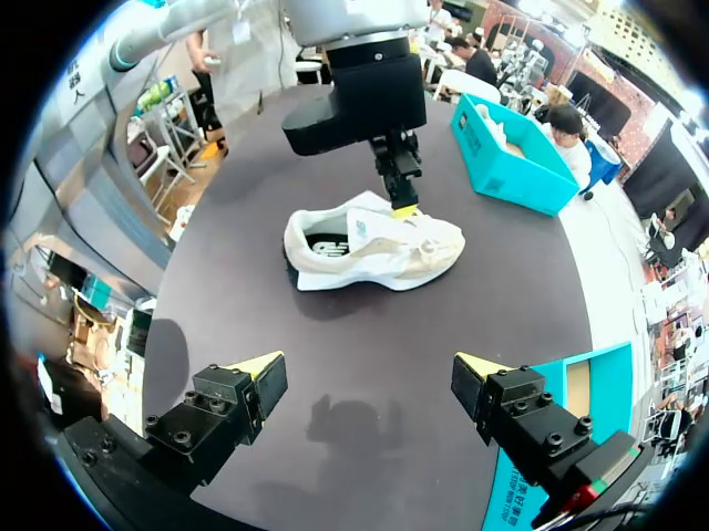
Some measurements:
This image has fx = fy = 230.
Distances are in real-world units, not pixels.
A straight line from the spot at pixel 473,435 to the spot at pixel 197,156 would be 256.4 centimeters long.
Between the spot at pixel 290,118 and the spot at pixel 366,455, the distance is 40.7 centimeters.
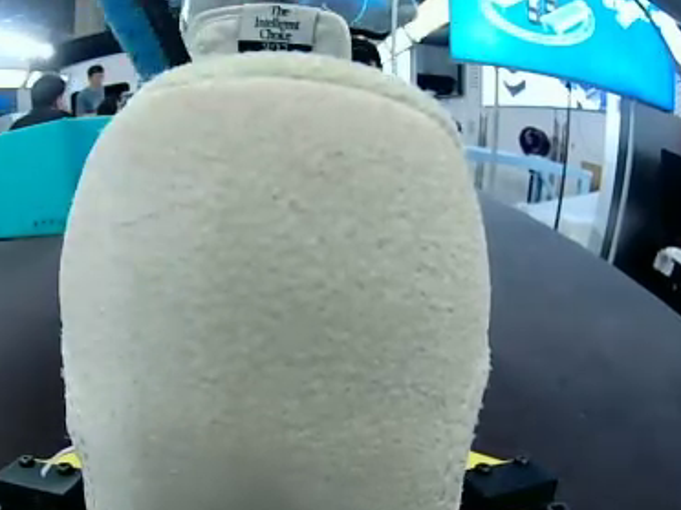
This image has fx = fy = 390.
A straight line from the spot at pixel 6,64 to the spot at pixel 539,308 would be 682.7 centimeters long.
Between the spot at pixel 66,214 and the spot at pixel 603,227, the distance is 205.1 centimeters.
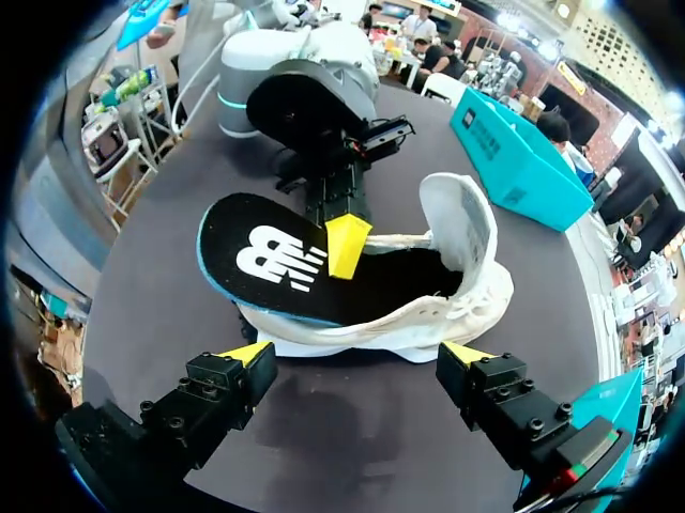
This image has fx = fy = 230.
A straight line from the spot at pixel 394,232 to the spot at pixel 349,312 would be 17.4 centimeters long.
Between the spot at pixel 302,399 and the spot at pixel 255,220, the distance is 16.4 centimeters.
